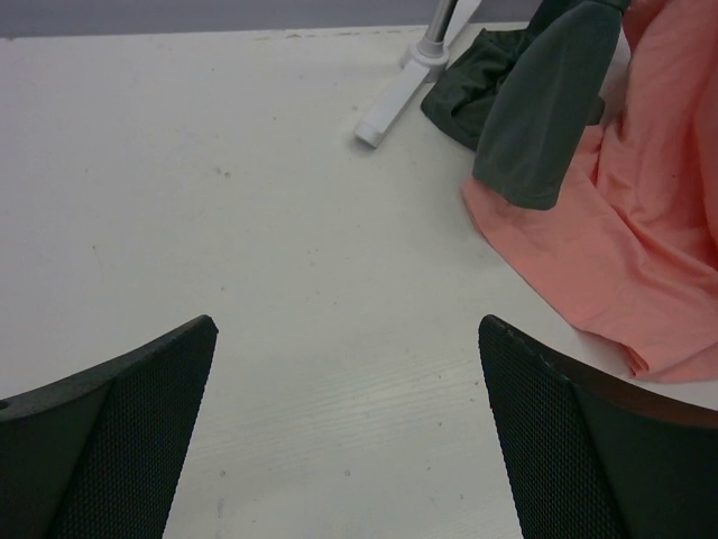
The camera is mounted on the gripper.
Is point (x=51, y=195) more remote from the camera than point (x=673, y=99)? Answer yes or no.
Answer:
no
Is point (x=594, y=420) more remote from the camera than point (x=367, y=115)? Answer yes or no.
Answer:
no
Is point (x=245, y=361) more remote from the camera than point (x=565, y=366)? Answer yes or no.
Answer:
yes
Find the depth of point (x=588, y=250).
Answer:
The estimated depth of point (x=588, y=250) from the camera is 464 mm.
